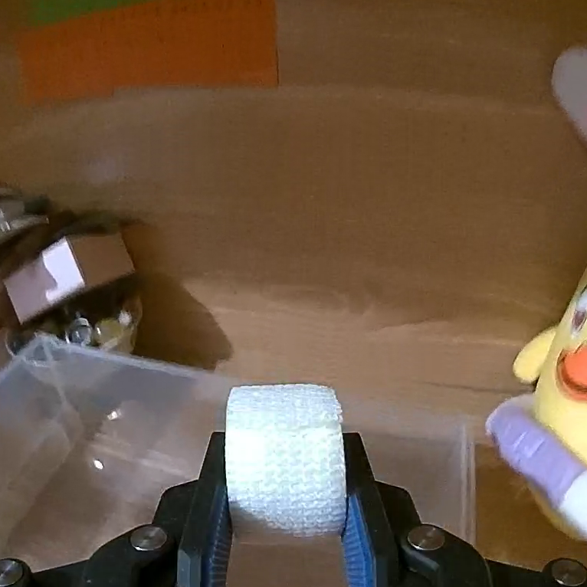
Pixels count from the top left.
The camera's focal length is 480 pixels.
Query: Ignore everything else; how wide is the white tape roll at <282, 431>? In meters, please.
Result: 0.025m.
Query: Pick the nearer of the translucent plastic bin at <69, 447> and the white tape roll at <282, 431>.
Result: The white tape roll.
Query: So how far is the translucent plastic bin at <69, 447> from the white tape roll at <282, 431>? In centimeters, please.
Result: 24.9cm.
